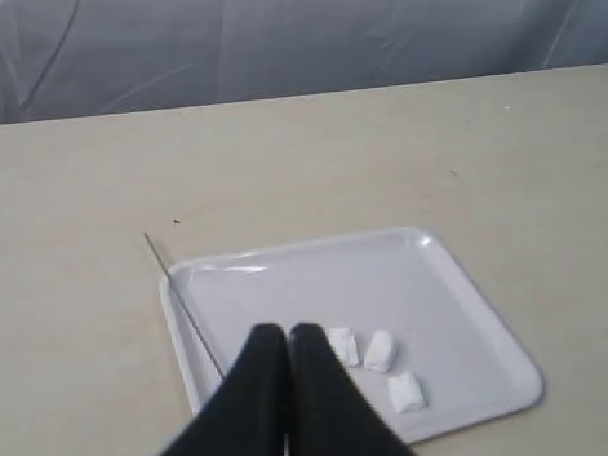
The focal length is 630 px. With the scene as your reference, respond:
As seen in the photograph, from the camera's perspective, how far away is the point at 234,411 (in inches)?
3.34

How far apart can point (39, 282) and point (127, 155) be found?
0.574 ft

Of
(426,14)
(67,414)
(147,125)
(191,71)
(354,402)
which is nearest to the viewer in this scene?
(354,402)

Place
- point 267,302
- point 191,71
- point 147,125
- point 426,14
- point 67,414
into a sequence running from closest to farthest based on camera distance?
point 67,414
point 267,302
point 147,125
point 191,71
point 426,14

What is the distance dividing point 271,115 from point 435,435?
0.400m

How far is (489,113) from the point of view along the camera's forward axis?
0.798m

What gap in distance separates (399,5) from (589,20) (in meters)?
0.351

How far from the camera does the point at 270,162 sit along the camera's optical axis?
0.648 meters

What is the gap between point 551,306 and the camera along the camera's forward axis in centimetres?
56.3

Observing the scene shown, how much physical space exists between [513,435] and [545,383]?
0.061 meters

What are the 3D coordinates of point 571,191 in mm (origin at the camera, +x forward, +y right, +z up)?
(699, 287, 40)

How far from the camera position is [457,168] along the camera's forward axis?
69.7 centimetres

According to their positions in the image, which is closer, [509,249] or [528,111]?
[509,249]

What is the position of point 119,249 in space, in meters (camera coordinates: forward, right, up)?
(0.524, -0.153, -0.018)

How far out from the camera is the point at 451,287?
1.827 ft

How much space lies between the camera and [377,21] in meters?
0.856

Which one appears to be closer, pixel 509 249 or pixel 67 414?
pixel 67 414

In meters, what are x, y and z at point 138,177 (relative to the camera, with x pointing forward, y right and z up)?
(0.596, -0.157, 0.048)

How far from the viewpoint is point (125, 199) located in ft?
1.871

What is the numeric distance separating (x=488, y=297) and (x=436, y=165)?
0.187m

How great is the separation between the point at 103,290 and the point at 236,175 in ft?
0.615

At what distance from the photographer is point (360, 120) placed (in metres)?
0.735

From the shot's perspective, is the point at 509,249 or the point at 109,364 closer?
the point at 109,364
